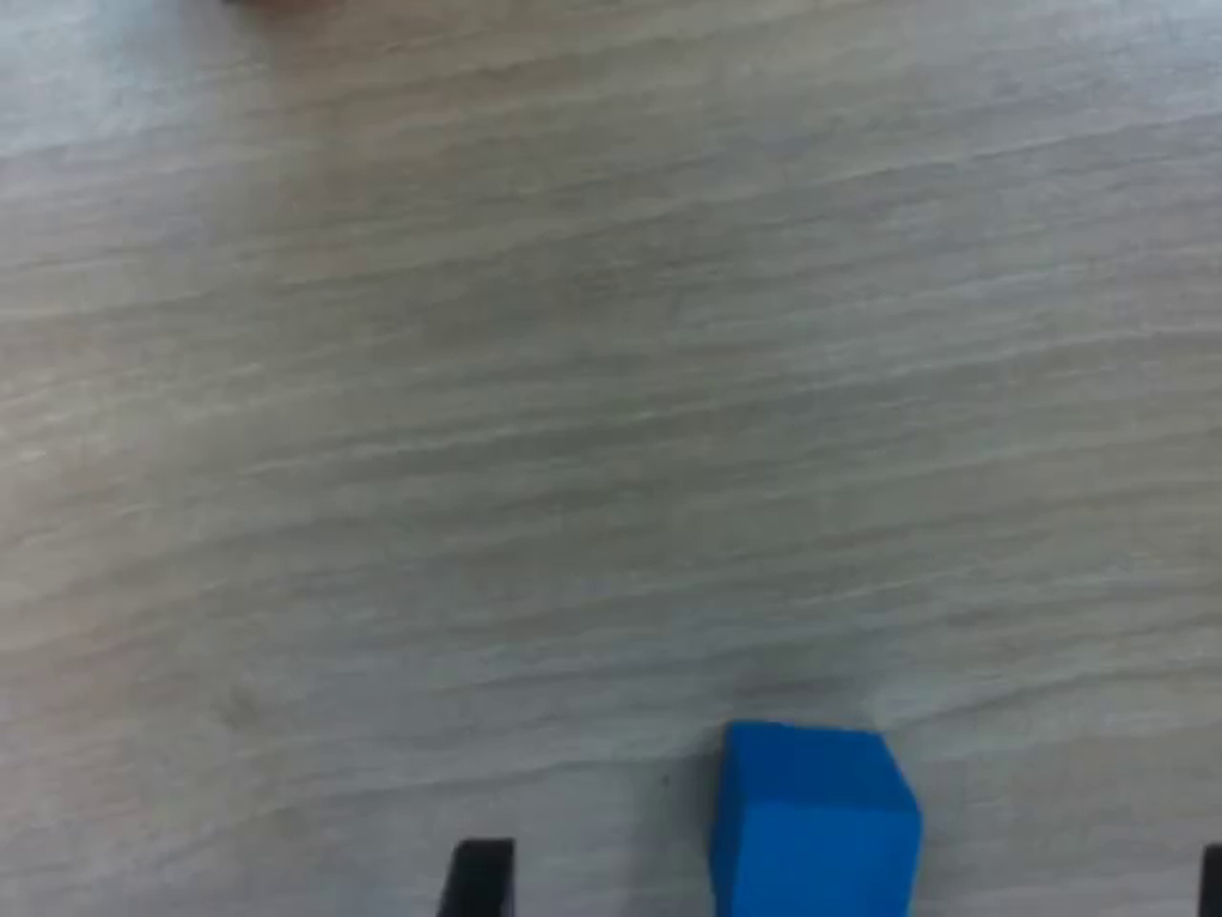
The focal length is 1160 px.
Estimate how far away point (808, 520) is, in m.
0.18
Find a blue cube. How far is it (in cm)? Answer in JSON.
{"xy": [816, 835], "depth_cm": 16.0}
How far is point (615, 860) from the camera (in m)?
0.19
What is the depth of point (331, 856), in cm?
19.1
